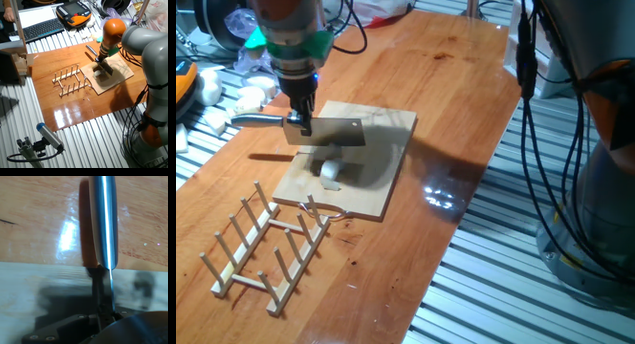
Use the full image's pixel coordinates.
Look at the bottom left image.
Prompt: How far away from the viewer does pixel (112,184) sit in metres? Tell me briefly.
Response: It's about 0.178 metres away.

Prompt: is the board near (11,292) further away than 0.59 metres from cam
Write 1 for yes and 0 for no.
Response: 0

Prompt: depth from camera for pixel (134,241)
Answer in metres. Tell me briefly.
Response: It's roughly 0.279 metres from the lens.

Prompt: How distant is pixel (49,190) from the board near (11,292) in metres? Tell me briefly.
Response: Straight line: 0.137 metres.

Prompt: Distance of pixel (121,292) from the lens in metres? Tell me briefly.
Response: Depth: 0.256 metres.

